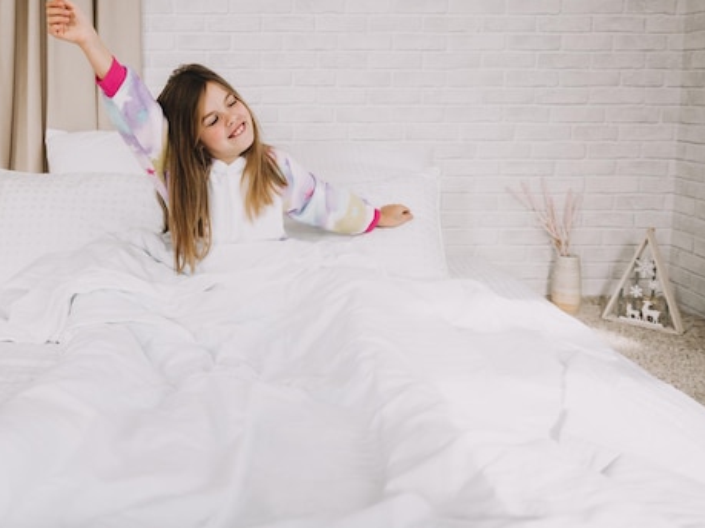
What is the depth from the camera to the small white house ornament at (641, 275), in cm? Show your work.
Edge pixels: (648, 227), (648, 329)
Physical span across the line of sight ≈ 35.1 cm
Span in the image = 329 - 227 = 102 px
Focal length ≈ 780 px
Depth = focal length × physical span / span in the image = 780 × 35.1 / 102 = 268.4 cm
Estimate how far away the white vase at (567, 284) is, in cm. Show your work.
Edge pixels: (569, 255), (569, 313)
Physical span across the line of sight ≈ 21.1 cm
Span in the image = 313 - 255 = 58 px
Depth = focal length × physical span / span in the image = 780 × 21.1 / 58 = 283.8 cm
